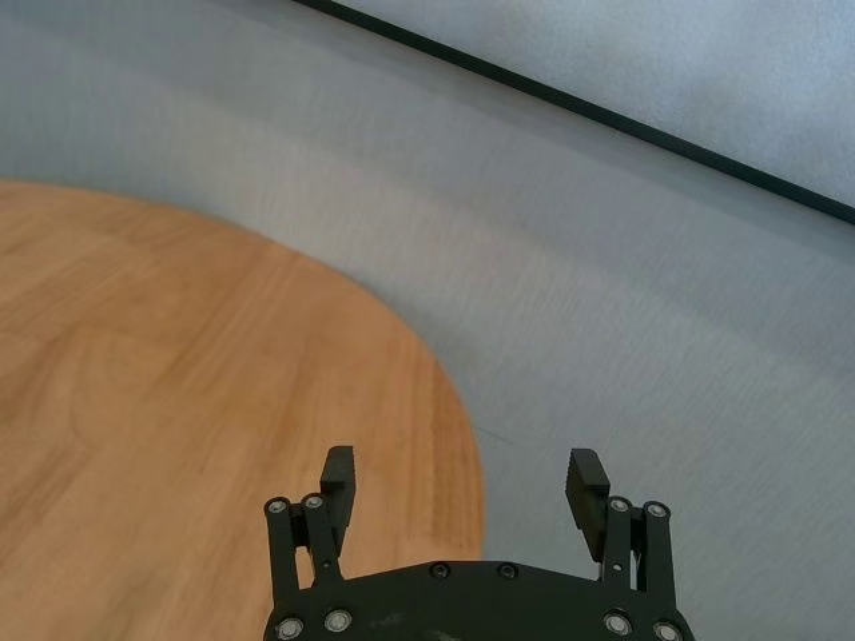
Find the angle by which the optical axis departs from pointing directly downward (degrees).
63°

